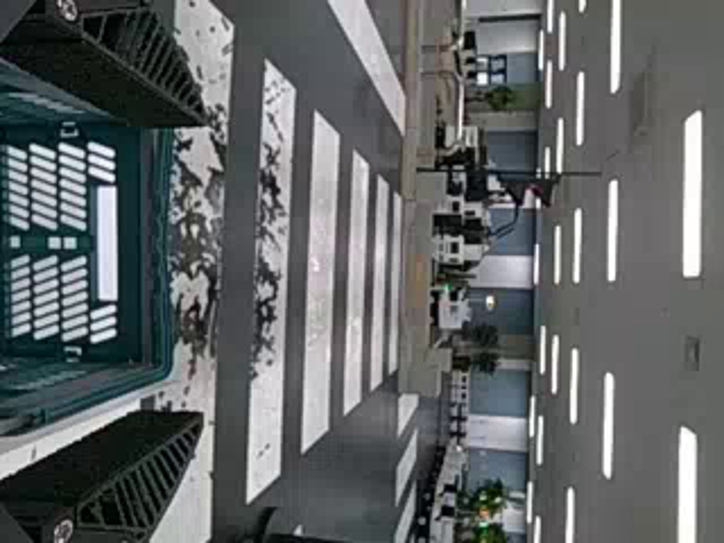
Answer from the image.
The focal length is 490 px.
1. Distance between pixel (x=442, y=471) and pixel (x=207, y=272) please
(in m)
9.535
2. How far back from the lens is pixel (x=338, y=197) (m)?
3.771
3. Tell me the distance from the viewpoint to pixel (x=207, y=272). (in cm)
206.6
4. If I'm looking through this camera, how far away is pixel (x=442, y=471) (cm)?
1028.1
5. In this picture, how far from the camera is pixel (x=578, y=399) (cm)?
771.6
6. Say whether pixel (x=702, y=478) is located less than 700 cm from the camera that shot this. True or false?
True.
